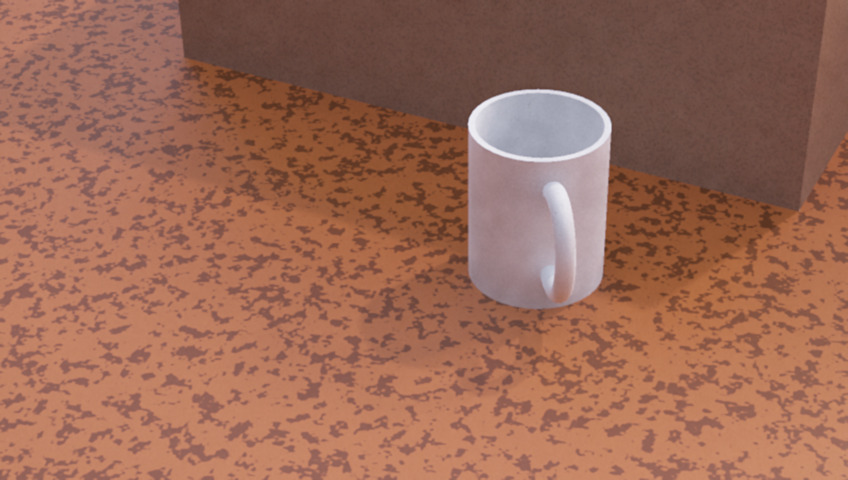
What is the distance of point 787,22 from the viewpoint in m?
0.847

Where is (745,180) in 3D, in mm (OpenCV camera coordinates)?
(175, -32, 907)

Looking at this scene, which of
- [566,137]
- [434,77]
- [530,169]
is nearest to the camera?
[530,169]

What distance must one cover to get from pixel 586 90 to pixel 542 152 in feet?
0.275

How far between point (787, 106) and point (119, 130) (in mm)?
386

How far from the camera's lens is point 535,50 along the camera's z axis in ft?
3.046

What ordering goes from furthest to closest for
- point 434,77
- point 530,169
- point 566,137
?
point 434,77 → point 566,137 → point 530,169

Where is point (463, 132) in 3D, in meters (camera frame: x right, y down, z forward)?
(0.023, -0.063, 0.976)

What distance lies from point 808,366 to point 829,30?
18.0 centimetres

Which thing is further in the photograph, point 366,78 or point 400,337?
point 366,78

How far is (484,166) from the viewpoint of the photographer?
800 mm

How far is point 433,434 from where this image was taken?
75.4 centimetres

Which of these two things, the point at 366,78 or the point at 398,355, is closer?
the point at 398,355

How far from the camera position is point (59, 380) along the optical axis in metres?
0.790

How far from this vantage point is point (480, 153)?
80.0cm

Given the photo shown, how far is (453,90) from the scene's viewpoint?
0.970 m

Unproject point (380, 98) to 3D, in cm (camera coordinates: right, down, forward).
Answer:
(-2.6, -8.5, 99.9)

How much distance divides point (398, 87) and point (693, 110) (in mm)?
184

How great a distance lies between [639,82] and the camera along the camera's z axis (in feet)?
2.976

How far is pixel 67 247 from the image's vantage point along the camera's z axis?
0.882 metres

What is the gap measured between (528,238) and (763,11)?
0.174 m

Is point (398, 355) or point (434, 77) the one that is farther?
point (434, 77)

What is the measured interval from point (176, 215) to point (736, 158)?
0.305 m
